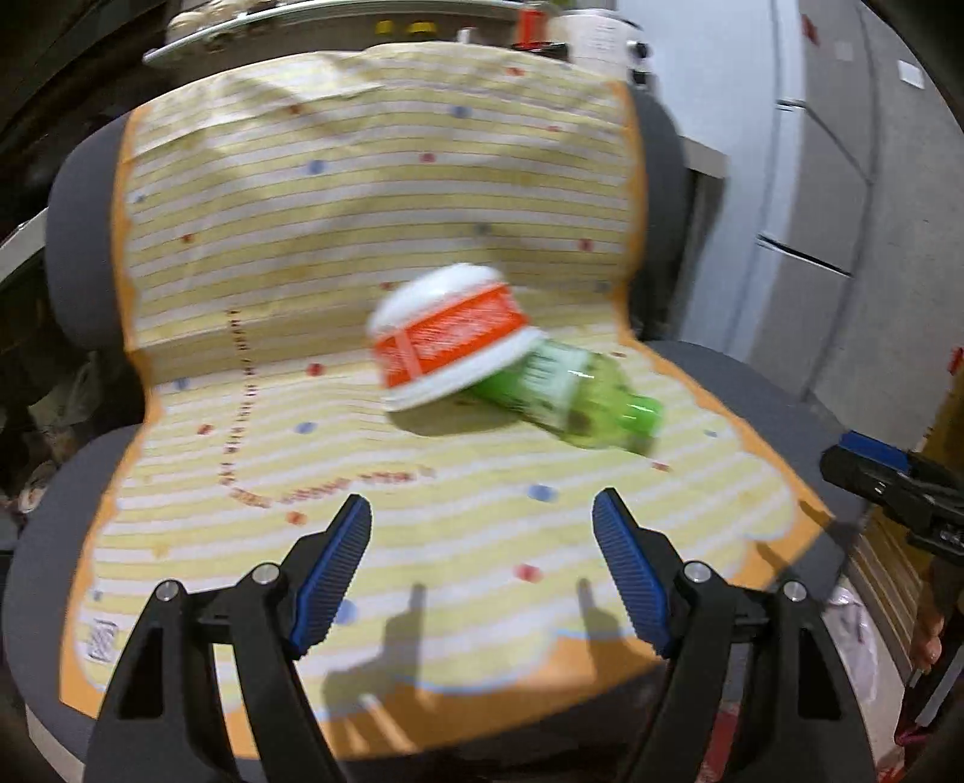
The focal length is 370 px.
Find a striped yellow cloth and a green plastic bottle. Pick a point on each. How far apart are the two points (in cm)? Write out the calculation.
Striped yellow cloth: pixel (279, 191), depth ≈ 24.8 cm
Green plastic bottle: pixel (570, 389), depth ≈ 25.1 cm
Offset across the image ≈ 29.4 cm
Depth offset = 25.1 - 24.8 = 0.3 cm
Total distance = sqrt(offset across the image^2 + depth offset^2) = sqrt(29.4^2 + 0.3^2) = 29.4 cm
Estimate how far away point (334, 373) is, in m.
0.353
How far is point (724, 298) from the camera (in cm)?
57.1
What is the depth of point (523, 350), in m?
0.252
